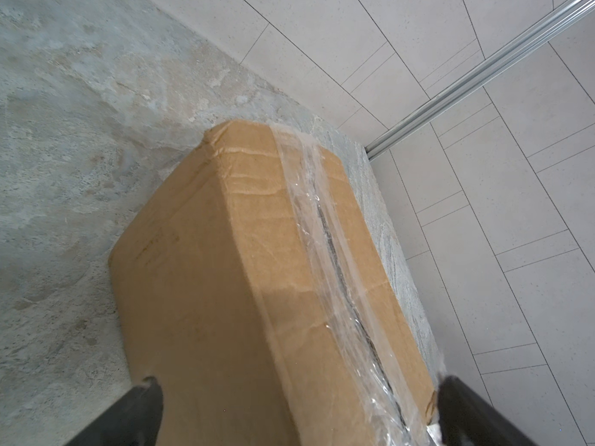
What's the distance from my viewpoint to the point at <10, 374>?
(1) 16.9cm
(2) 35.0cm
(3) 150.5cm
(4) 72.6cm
(1)
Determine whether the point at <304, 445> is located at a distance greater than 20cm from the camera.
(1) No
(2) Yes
(1)
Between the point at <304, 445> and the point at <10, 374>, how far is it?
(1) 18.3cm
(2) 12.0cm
(1)
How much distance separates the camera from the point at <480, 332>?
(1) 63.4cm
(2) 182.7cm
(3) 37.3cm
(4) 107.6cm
(1)
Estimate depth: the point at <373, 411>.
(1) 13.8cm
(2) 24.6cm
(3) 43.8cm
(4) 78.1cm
(1)
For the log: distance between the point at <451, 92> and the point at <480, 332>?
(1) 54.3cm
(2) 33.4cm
(1)
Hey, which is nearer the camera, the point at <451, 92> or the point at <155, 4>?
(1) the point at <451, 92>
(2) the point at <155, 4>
(2)
